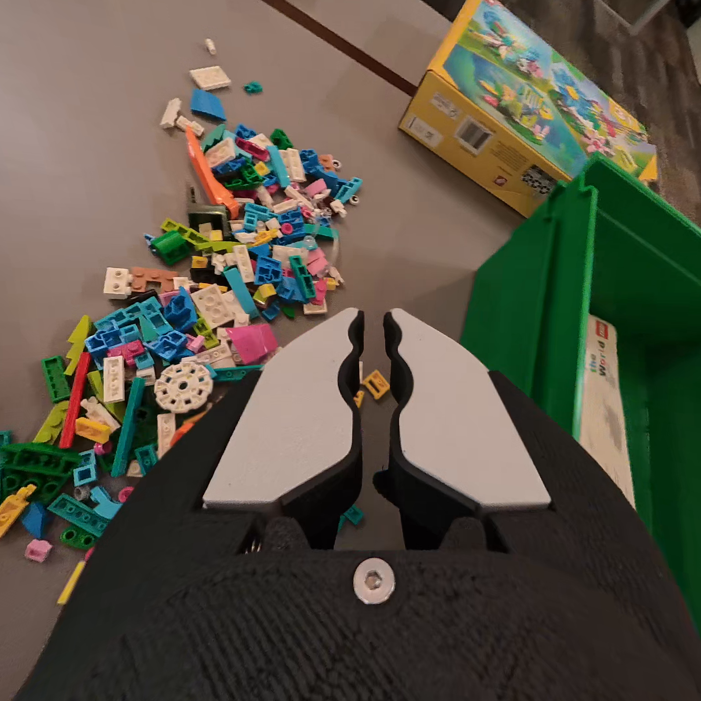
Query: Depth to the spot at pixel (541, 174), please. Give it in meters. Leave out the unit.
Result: 0.317
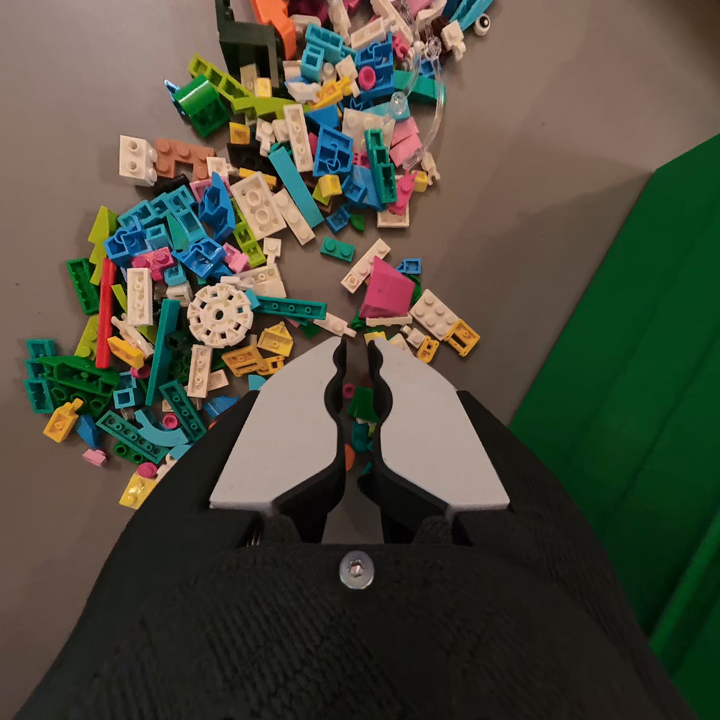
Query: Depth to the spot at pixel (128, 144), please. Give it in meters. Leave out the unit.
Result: 0.125
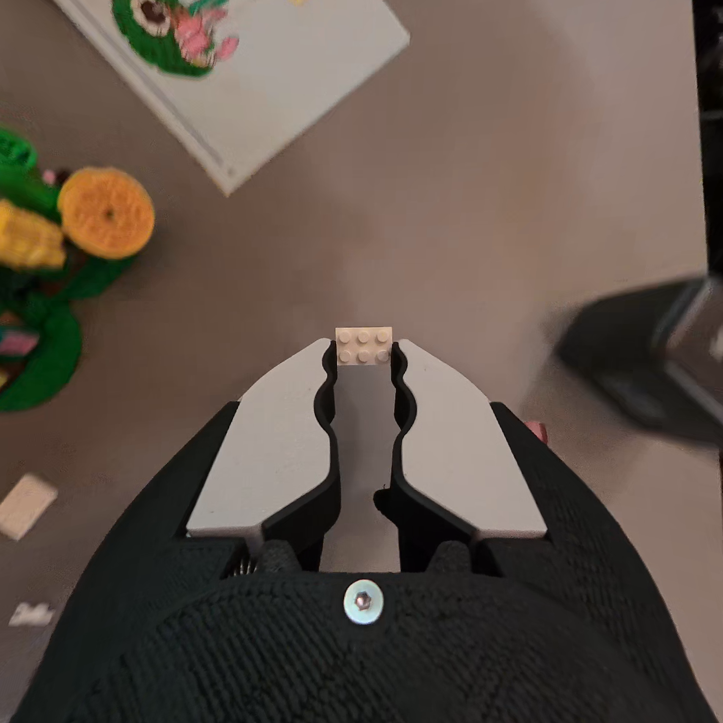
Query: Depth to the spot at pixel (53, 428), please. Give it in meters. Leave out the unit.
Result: 0.165
